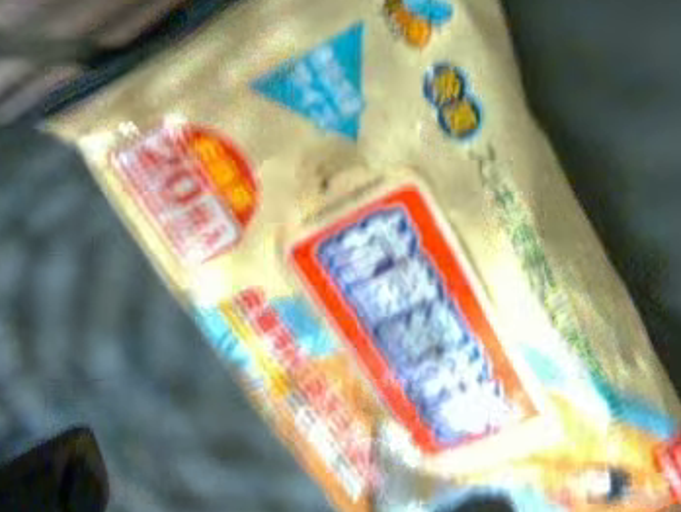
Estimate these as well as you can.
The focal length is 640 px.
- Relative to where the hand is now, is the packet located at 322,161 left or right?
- Left, no doubt.
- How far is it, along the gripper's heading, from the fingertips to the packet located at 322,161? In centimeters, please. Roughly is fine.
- 9 centimeters along the approach axis.
